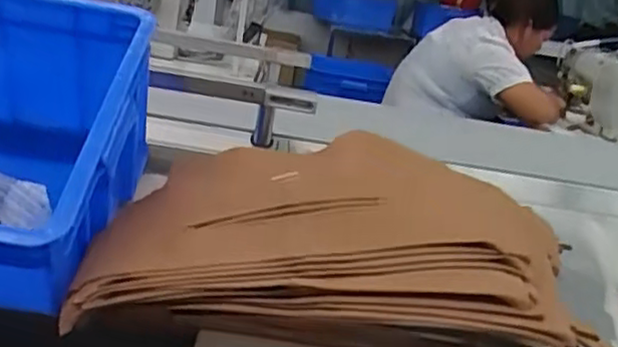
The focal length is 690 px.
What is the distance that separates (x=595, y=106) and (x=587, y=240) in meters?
1.078

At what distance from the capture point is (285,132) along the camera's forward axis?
3.124 feet

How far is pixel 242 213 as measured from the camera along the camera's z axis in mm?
607

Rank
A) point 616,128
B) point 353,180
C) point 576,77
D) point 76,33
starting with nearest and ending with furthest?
1. point 353,180
2. point 76,33
3. point 616,128
4. point 576,77

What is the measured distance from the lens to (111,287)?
1.753 ft

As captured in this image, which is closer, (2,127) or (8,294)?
(8,294)

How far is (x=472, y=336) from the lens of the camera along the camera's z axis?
1.823 ft

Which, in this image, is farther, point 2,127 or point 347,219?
point 2,127

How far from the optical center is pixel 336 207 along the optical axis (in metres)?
0.593

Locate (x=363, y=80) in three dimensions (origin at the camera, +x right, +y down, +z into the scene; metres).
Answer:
(0.189, -0.321, 2.409)

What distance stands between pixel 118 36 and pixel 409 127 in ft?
2.024

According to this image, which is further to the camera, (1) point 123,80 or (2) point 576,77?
(2) point 576,77

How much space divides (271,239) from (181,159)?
294 millimetres

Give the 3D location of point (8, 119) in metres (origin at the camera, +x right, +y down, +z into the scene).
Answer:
(-0.370, -0.066, 0.846)

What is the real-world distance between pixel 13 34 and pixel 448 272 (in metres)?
0.562

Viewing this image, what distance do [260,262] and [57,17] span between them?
0.414 m

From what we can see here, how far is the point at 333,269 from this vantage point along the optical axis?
534 mm

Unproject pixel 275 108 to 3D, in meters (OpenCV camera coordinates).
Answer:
(-0.044, -0.085, 0.910)

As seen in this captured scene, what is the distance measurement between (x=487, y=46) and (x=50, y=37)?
1372 mm

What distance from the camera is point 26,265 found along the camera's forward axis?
0.554m

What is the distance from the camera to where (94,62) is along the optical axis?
0.800 metres

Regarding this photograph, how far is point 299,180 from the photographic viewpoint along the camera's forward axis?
633 millimetres

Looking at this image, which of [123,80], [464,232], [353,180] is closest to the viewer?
[464,232]
